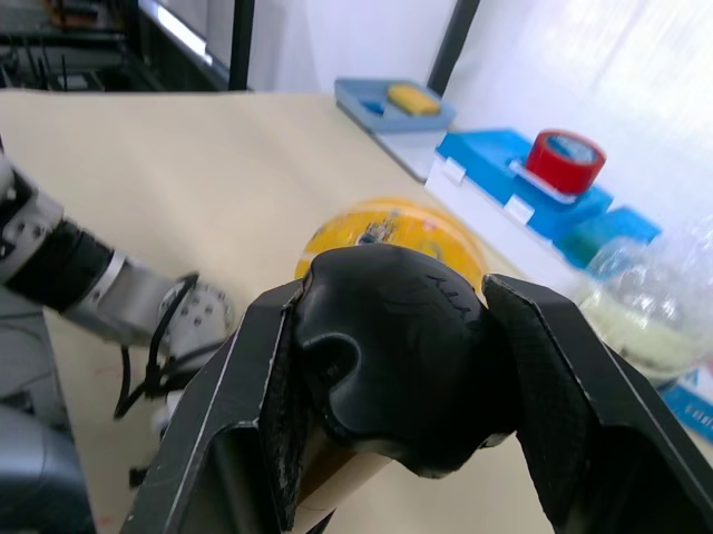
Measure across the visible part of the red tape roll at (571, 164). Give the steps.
Real size: about 9.0 cm
Endpoints: (535, 142), (594, 178)
Size in pixels = sqrt((594 - 535)^2 + (178 - 142)^2) = 69 px
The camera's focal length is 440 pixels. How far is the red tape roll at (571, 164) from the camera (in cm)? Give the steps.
Depth = focal length * real size / size in pixels = 440 * 9.0 / 69 = 57.4 cm
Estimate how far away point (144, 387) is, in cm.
29.9
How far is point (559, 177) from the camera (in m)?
0.573
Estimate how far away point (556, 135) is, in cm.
61.4
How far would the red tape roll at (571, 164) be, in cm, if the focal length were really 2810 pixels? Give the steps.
Depth = focal length * real size / size in pixels = 2810 * 9.0 / 69 = 366.5 cm
